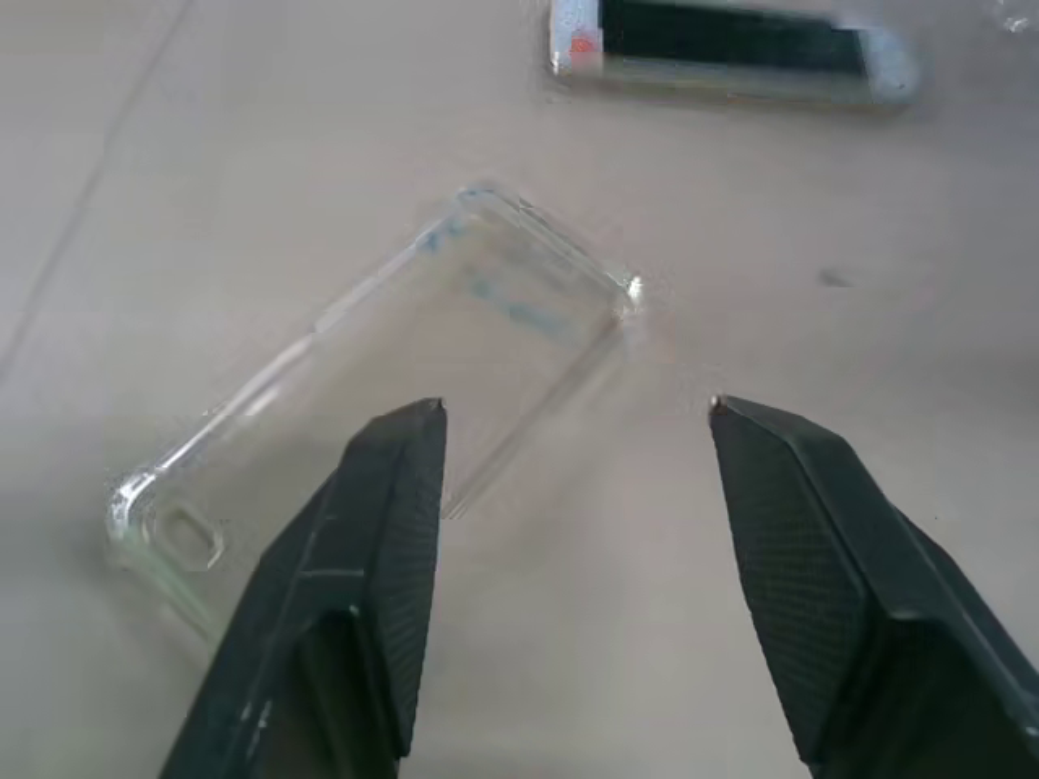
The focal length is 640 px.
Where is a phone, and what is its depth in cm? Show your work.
Location: (737, 52)
Edge pixels: (551, 35), (916, 67)
Size in pixels = √((916 - 551)² + (67 - 35)²) = 366 px
Physical size ≈ 12.7 cm
Depth = focal length × physical size / size in pixels = 640 × 12.7 / 366 = 22.2 cm
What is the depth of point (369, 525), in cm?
6.6
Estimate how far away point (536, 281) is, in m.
0.176
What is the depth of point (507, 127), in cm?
19.8
